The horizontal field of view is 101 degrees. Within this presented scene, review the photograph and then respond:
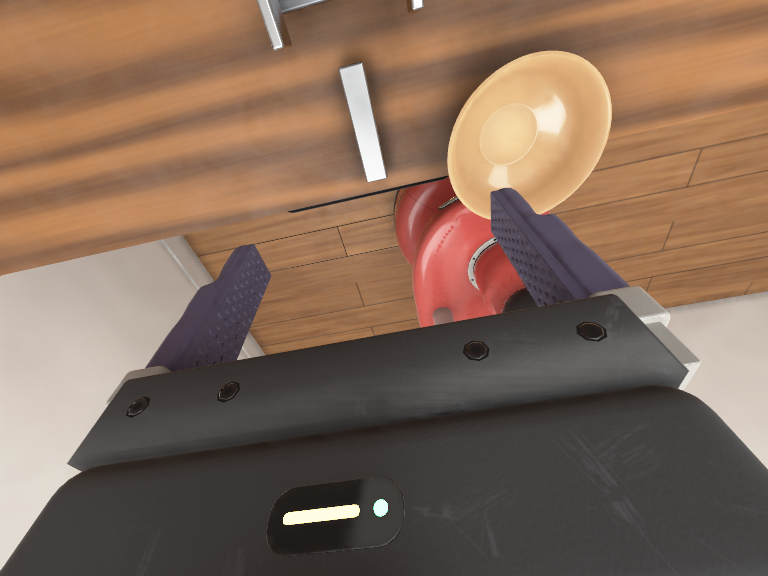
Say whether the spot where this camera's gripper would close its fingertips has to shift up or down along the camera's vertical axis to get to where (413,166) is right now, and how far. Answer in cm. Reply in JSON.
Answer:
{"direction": "up", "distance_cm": 9.2}

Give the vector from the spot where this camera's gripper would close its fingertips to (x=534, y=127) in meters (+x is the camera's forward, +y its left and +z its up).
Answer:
(0.128, -0.138, 0.117)

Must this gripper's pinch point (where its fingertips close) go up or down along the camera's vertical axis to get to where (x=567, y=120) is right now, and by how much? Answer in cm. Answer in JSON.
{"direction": "up", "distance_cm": 11.6}

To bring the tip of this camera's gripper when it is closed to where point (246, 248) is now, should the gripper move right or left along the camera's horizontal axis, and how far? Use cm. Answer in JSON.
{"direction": "left", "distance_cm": 5.8}

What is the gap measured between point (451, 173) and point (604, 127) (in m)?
0.118

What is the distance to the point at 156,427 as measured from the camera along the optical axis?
6.2 centimetres

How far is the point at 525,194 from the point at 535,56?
0.371 feet

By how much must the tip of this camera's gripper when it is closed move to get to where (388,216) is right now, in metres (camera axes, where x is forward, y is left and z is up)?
(0.963, -0.021, 0.227)

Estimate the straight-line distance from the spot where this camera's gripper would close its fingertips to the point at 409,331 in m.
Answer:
0.091

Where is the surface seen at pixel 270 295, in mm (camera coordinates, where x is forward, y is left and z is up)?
(1317, 471, -31)

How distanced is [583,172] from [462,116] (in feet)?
0.383

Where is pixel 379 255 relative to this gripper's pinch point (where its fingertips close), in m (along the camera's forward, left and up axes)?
(1.062, 0.012, 0.100)

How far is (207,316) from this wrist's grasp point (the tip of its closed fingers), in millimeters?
77

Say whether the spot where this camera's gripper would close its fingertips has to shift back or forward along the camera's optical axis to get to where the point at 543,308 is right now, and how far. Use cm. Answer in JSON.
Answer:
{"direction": "back", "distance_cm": 8.7}

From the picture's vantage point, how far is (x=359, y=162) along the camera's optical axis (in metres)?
0.299

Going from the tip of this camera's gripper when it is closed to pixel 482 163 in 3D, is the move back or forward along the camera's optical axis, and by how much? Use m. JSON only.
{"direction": "forward", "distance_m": 0.144}

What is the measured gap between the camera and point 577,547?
0.035 m

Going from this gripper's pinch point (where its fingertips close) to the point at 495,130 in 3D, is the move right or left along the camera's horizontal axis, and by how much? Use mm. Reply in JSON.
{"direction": "right", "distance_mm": 104}

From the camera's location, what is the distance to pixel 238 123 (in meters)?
0.276

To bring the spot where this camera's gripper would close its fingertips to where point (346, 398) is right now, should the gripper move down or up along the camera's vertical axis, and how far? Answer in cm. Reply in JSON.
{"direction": "down", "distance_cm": 4.5}
